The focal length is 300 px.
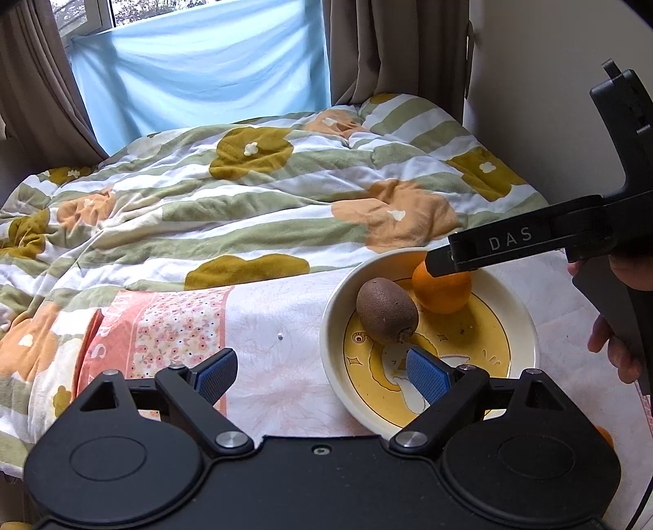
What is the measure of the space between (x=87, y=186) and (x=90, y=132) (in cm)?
43.0

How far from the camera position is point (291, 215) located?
25.91 inches

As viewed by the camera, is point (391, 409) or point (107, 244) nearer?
point (391, 409)

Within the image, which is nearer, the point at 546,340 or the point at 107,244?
the point at 546,340

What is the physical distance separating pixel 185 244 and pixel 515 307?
2.178ft

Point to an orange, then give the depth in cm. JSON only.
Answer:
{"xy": [443, 290], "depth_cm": 25.9}

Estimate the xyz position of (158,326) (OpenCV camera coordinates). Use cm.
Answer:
(-17.9, 4.8, 29.8)

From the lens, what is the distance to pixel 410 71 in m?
0.956

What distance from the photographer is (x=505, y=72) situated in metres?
0.792

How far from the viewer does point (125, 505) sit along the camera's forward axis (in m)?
0.035

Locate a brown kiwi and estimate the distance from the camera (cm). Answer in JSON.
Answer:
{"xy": [387, 310], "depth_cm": 25.1}

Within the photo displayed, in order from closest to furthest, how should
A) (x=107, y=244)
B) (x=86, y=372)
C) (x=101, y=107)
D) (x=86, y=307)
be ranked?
(x=86, y=372)
(x=86, y=307)
(x=107, y=244)
(x=101, y=107)

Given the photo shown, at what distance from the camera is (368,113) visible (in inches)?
40.30

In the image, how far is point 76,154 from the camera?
0.981 m

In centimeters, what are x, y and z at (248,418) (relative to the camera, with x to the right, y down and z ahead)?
(-6.3, 11.6, 23.7)

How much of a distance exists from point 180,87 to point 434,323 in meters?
1.422

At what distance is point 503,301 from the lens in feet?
0.879

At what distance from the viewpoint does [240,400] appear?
0.248 m

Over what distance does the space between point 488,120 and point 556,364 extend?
46.55 inches
